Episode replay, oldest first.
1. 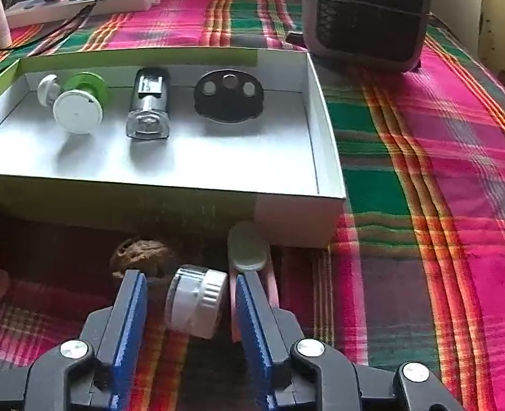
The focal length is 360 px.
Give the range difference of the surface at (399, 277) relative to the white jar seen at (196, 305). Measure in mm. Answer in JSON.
{"result_mm": 39}
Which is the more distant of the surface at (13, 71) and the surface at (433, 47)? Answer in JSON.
{"result": "surface at (433, 47)"}
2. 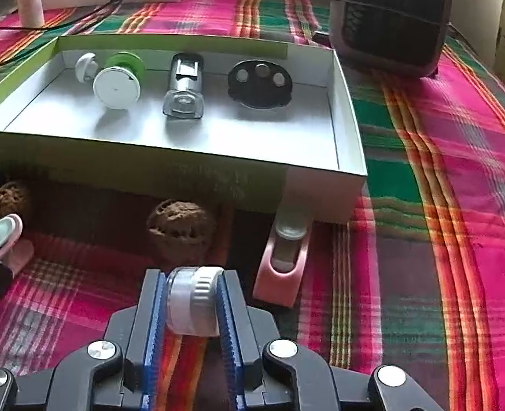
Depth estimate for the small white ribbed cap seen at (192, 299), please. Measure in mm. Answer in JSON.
{"result_mm": 108}
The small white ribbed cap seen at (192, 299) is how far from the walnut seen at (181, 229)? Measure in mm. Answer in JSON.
{"result_mm": 46}
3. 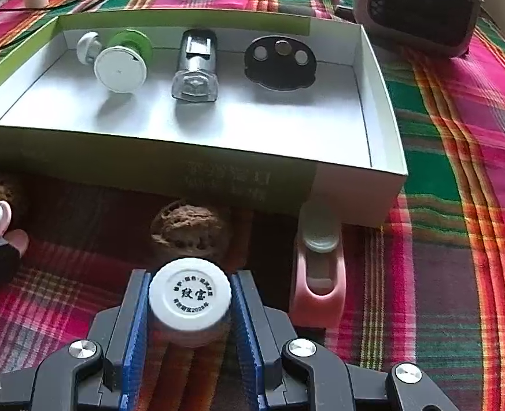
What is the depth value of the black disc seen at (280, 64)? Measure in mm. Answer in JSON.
{"result_mm": 213}
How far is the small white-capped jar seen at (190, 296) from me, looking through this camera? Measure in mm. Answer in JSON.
{"result_mm": 109}
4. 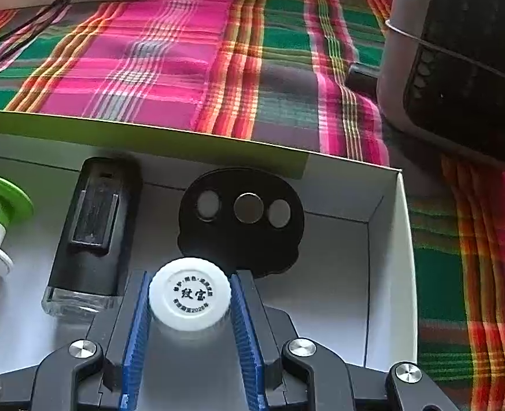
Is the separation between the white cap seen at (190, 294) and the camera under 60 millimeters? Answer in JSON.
{"result": false}
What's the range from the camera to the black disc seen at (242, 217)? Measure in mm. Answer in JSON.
{"result_mm": 124}
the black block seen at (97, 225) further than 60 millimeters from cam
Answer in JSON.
{"result": true}
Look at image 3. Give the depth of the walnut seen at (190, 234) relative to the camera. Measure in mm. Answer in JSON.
{"result_mm": 124}
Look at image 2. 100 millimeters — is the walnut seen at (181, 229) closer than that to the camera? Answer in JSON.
{"result": false}
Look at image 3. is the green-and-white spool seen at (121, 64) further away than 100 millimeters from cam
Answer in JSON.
{"result": true}
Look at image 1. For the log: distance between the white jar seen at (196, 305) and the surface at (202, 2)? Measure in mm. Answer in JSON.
{"result_mm": 452}
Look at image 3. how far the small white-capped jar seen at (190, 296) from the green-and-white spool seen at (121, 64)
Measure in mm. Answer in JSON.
{"result_mm": 157}
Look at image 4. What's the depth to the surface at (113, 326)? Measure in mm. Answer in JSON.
{"result_mm": 87}
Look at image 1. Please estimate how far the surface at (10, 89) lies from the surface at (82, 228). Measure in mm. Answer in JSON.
{"result_mm": 165}
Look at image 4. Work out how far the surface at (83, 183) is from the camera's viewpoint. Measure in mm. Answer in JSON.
{"result_mm": 128}
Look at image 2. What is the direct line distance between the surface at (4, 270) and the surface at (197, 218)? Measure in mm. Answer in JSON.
{"result_mm": 90}
